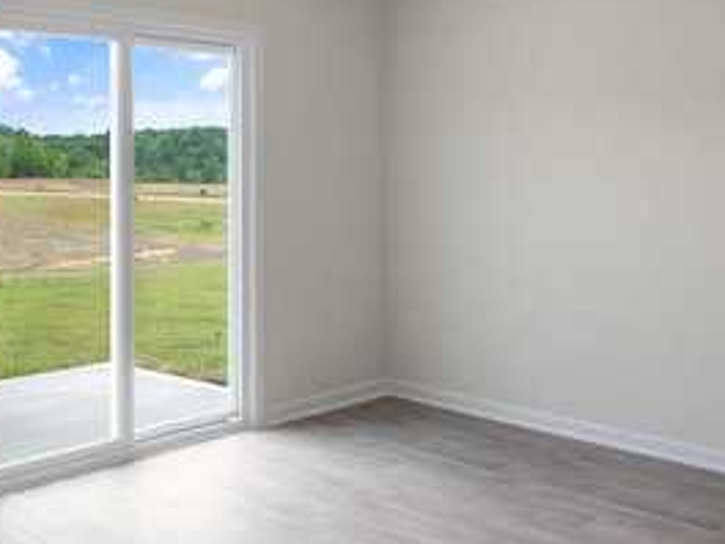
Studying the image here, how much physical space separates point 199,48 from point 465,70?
4.86 feet

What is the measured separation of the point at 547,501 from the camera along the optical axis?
163 inches

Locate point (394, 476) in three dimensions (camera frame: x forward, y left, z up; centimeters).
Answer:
(443, -14, -90)

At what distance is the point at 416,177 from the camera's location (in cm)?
565

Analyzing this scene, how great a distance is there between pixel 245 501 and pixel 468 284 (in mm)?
1926

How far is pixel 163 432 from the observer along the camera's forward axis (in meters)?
4.81

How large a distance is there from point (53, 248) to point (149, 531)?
135 cm

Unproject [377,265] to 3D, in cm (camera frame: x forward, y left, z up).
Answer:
(580, -9, 5)

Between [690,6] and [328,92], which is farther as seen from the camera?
[328,92]

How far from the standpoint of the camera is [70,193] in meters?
4.38

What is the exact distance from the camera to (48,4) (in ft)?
13.5

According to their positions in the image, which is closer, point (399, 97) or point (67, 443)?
point (67, 443)

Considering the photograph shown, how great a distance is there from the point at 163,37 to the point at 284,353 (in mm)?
1785

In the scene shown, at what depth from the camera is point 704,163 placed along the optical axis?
4475mm

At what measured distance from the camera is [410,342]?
577 centimetres

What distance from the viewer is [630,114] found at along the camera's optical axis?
15.4 feet

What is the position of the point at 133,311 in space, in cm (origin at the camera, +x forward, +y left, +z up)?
(461, 108, -18)

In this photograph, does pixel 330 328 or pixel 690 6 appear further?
pixel 330 328

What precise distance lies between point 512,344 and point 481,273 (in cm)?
42

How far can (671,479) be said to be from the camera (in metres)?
4.41

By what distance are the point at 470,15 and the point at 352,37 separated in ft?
2.27
